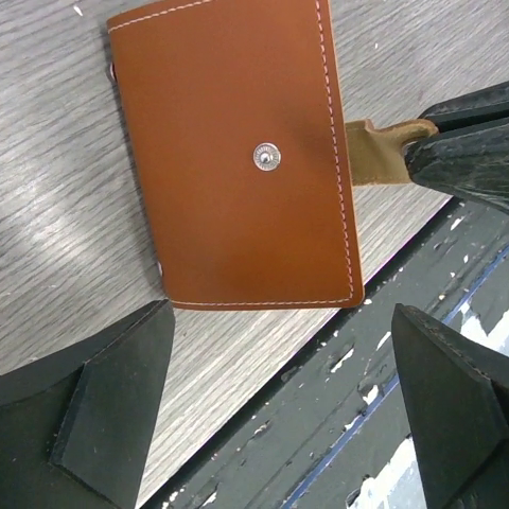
Distance of the card holder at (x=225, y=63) from the gripper fingertips (centimeters)? Number only.
8.0
